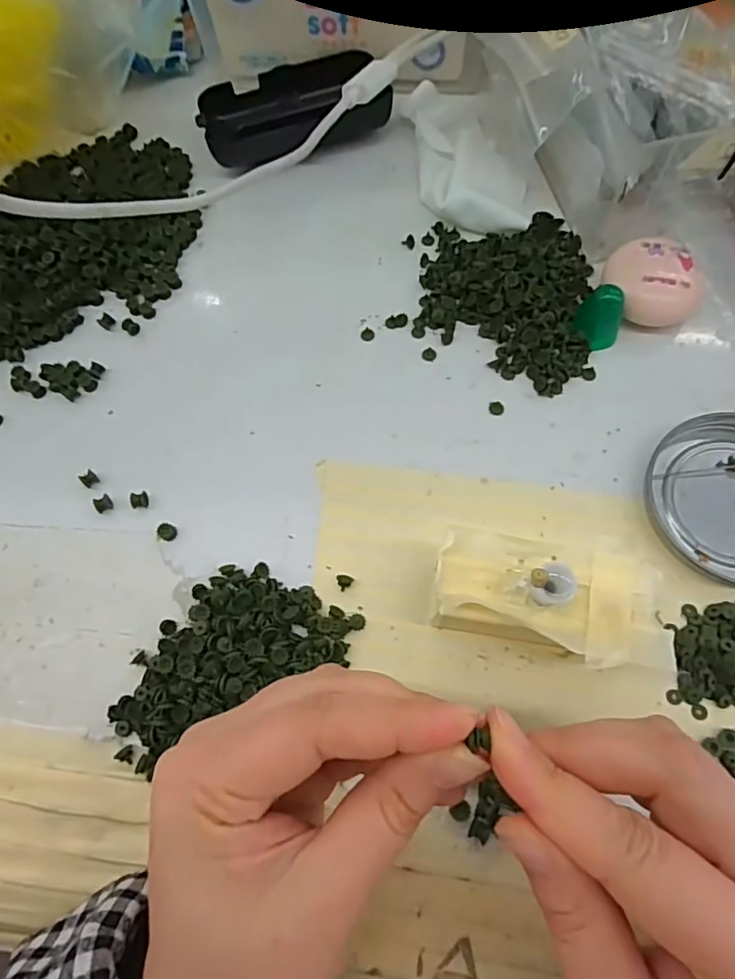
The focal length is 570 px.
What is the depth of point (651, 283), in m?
0.274
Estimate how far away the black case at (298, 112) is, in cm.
34.2
